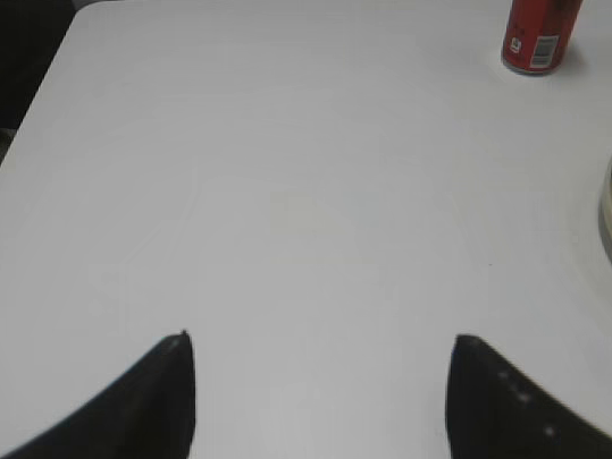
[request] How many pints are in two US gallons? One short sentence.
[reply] There are 16 US pints in two US gallons.
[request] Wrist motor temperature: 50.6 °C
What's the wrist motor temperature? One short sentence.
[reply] The wrist motor temperature is 50.6 °C.
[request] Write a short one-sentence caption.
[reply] A robot gripper hovers over a mostly empty white surface with a red can near the far edge.
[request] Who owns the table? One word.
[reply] Unknown
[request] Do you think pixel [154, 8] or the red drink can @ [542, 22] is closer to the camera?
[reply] The red drink can @ [542, 22].
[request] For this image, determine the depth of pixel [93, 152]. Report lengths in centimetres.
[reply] 50cm.
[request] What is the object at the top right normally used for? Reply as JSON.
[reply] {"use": "holding a drink"}
